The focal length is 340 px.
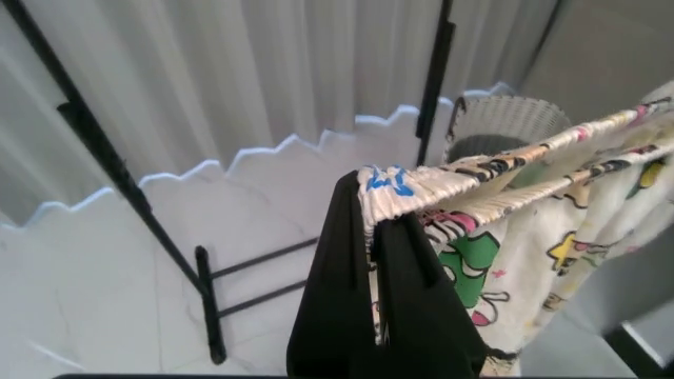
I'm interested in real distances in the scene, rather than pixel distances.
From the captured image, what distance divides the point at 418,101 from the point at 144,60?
46.65 inches

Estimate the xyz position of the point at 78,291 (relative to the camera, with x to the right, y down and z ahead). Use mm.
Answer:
(-848, 323, 1109)

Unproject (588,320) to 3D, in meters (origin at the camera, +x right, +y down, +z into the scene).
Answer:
(0.767, 0.389, 1.032)

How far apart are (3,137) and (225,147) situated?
70.1 centimetres

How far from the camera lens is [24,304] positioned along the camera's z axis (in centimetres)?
107.6

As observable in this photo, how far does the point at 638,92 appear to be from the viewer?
1.23 metres

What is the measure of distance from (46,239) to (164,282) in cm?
52.4

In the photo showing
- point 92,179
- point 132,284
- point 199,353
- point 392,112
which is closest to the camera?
point 199,353

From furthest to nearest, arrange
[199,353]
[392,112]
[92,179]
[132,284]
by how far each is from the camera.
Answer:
[392,112]
[92,179]
[132,284]
[199,353]

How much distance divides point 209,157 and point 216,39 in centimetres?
49.8

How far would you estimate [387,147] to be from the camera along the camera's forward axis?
5.137 feet

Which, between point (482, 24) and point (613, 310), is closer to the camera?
point (613, 310)

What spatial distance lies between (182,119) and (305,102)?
0.49 metres

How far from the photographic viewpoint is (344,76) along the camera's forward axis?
138.8 centimetres

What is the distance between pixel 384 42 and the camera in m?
1.38

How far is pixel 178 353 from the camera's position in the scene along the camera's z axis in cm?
97.9

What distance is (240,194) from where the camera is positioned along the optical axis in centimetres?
138.7

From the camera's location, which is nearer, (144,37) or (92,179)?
(144,37)

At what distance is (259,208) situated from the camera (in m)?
1.34

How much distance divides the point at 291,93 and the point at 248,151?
13.09 inches

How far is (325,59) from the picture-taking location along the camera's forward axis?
132.6 cm

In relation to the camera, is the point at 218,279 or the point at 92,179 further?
the point at 92,179

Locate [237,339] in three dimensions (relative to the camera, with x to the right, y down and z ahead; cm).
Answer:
(-29.2, 43.4, 100.5)
